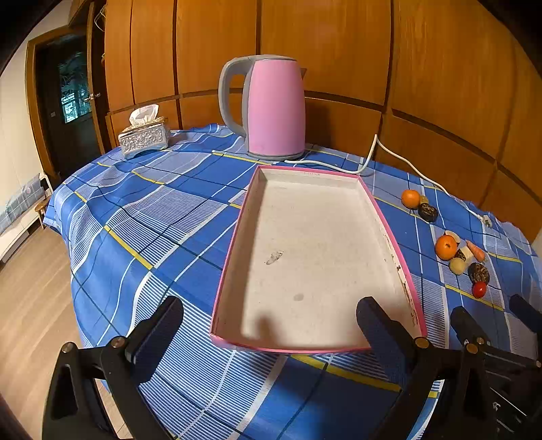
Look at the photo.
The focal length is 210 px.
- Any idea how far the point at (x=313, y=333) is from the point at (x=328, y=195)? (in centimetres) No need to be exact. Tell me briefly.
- About 24 cm apart.
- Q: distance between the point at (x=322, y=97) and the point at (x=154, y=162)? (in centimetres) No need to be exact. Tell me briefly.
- Around 50 cm, point to point.
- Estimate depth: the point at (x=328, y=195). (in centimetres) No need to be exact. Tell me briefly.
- About 34 cm from the camera.
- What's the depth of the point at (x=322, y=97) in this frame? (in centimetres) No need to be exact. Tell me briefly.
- It's about 47 cm away.
